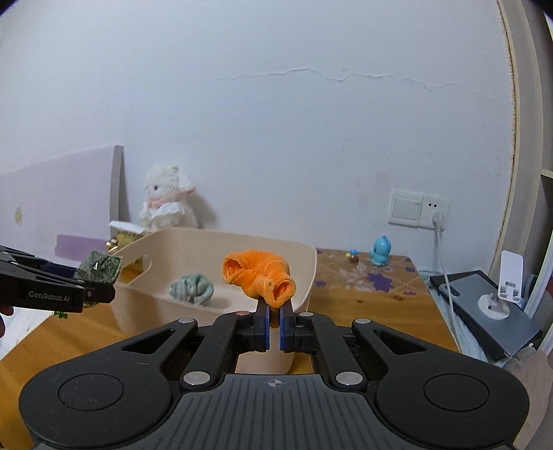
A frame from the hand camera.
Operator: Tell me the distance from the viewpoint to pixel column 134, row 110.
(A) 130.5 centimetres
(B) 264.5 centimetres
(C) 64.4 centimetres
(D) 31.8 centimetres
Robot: (C) 64.4 centimetres
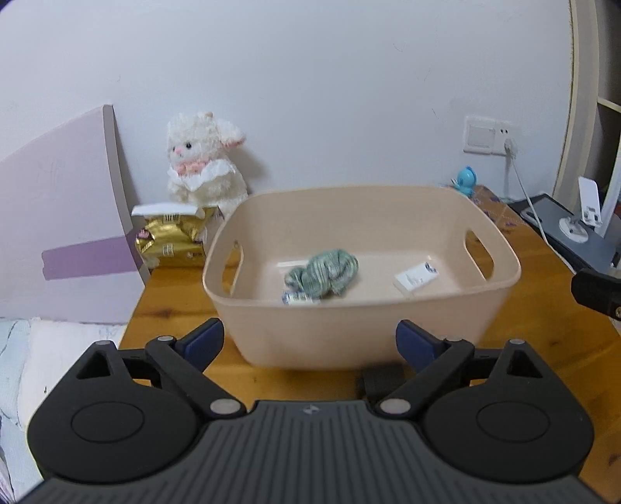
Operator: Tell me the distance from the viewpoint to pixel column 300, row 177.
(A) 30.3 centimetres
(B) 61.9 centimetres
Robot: (B) 61.9 centimetres
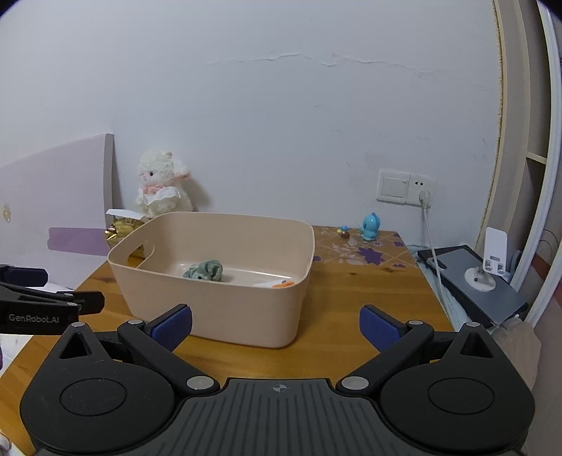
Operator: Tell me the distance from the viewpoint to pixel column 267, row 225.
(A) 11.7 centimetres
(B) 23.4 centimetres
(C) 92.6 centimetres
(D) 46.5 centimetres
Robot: (D) 46.5 centimetres
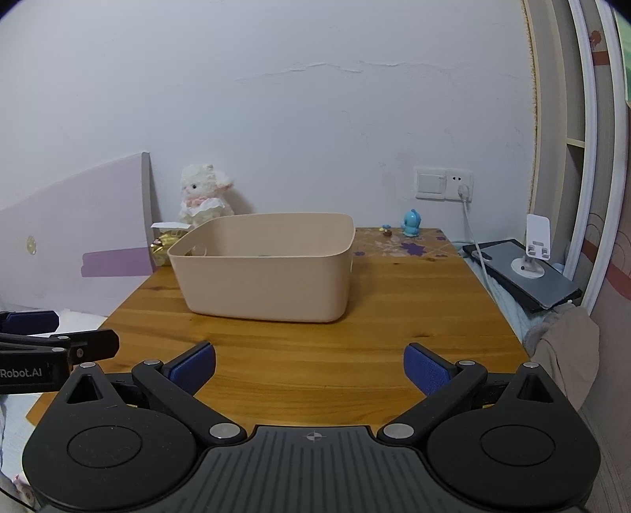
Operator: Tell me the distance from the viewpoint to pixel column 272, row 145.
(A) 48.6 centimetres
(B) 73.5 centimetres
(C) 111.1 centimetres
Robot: (B) 73.5 centimetres
